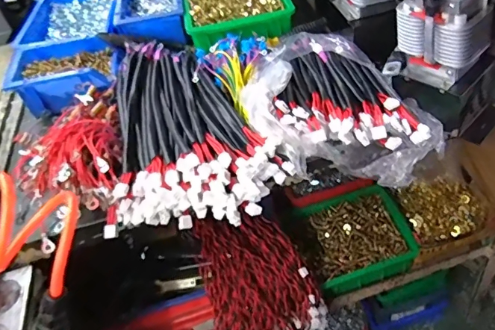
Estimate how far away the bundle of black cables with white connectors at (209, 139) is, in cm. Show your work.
Edges: (186, 49), (186, 229)
Real size: about 23.6 cm
Apparent size = 229 - 49 = 180 px
Focal length: about 440 px
Depth = focal length * real size / apparent size = 440 * 23.6 / 180 = 57.7 cm
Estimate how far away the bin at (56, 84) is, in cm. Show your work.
Edges: (2, 82), (119, 64)
Real size: about 17.9 cm
Apparent size = sqrt((119 - 2)^2 + (82 - 64)^2) = 118 px
Depth = focal length * real size / apparent size = 440 * 17.9 / 118 = 66.7 cm
